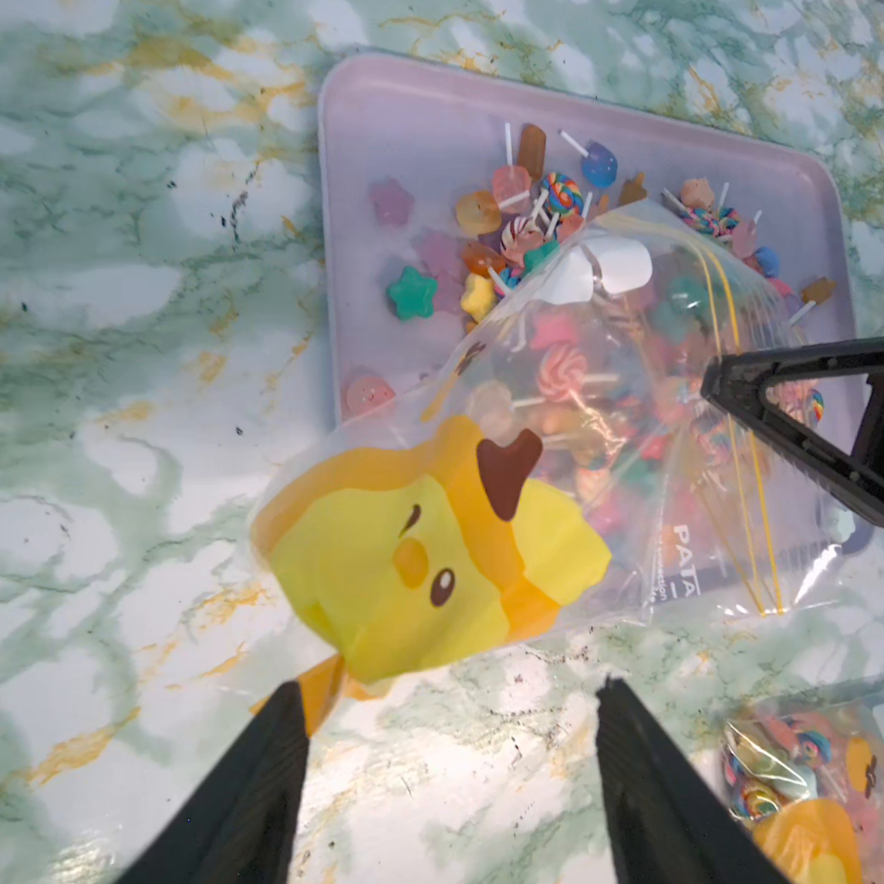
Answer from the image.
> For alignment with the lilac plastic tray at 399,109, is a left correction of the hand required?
Yes
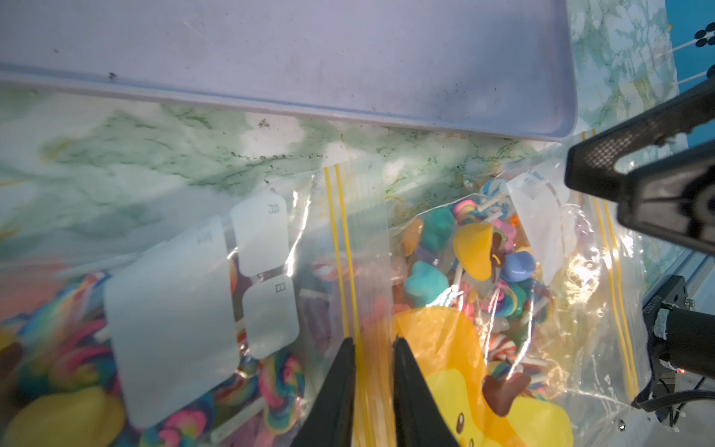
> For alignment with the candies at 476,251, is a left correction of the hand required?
No
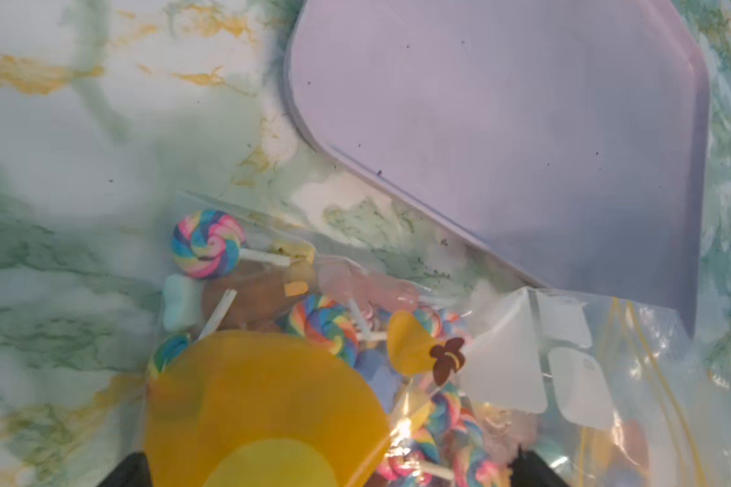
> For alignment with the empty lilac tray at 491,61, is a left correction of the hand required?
No
